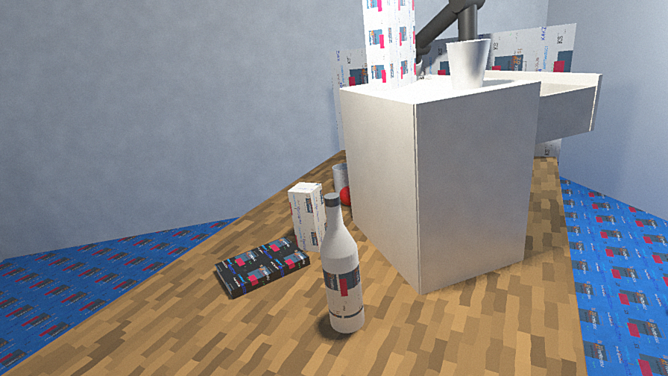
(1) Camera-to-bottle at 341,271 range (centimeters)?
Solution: 68.5 cm
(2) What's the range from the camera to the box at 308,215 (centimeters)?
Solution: 100.9 cm
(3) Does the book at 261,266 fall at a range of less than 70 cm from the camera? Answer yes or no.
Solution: no
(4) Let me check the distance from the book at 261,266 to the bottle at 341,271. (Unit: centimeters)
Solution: 35.6 cm
